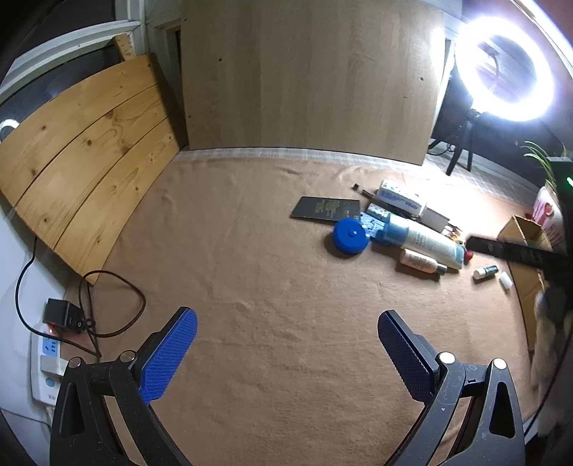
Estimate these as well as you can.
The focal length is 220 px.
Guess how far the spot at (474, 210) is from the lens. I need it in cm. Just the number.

34.6

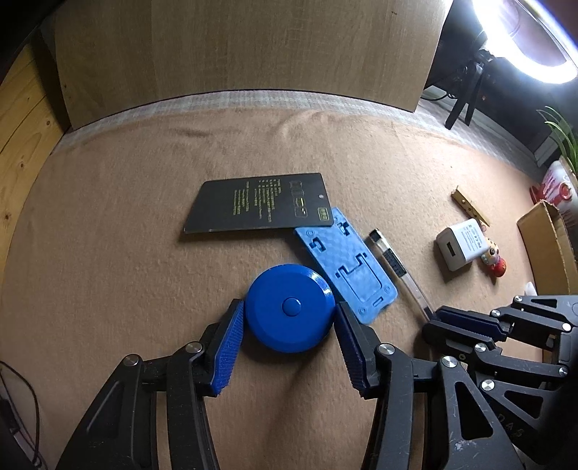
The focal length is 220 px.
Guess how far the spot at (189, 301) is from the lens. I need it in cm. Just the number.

12.2

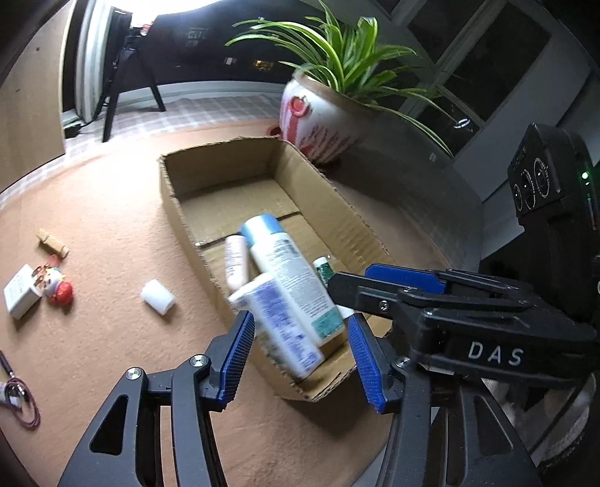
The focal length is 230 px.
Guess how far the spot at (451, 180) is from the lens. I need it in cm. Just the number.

89.0

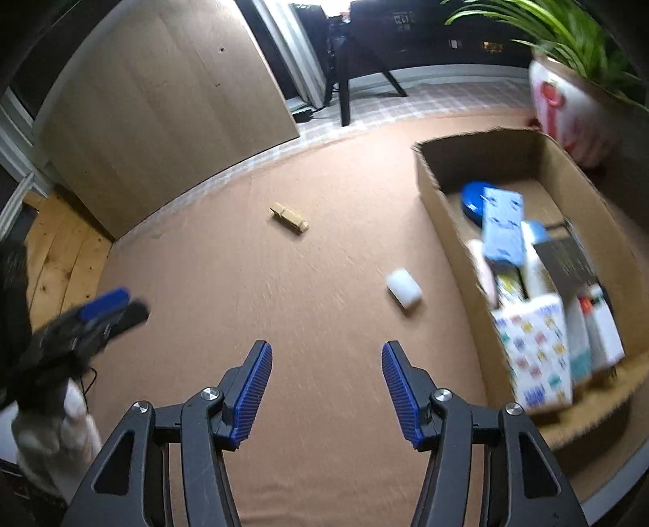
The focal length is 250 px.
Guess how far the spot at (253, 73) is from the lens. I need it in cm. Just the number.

27.6

